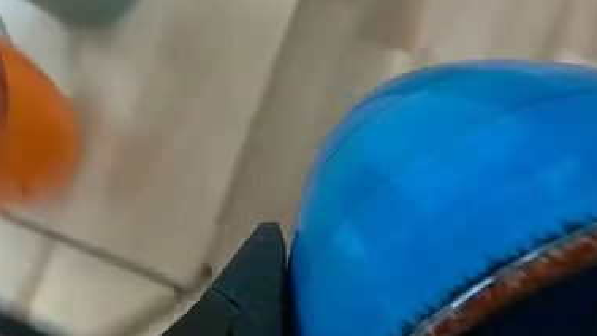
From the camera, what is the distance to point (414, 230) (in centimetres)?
6.7

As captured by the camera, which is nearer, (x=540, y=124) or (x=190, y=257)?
(x=540, y=124)

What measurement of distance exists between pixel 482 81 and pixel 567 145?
25 mm

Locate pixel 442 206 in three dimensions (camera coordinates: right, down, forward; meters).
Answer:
(0.018, 0.005, 0.066)

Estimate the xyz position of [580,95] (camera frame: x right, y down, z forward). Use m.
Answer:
(0.038, -0.010, 0.073)

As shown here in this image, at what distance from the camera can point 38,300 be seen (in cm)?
32.8

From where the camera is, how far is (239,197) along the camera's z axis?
1.094 ft

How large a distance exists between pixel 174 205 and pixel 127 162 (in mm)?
38

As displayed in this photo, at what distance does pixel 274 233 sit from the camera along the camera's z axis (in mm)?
101

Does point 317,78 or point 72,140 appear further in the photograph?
point 317,78

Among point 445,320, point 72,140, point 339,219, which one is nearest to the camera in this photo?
point 445,320

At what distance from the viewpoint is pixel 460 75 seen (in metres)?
0.094

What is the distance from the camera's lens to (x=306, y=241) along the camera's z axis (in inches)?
3.36

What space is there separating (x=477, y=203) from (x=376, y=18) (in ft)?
0.993

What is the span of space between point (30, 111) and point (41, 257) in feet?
0.501

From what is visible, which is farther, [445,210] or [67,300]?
[67,300]

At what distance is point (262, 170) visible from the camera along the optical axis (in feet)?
1.101

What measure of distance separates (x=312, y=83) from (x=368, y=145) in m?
0.259

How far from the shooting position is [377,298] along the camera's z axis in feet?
0.208

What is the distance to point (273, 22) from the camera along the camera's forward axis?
301 millimetres

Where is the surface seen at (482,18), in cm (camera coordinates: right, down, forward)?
(11.9, -9.8, 34.4)

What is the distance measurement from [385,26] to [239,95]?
11.7cm

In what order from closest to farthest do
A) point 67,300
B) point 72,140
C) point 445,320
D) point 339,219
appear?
point 445,320, point 339,219, point 72,140, point 67,300
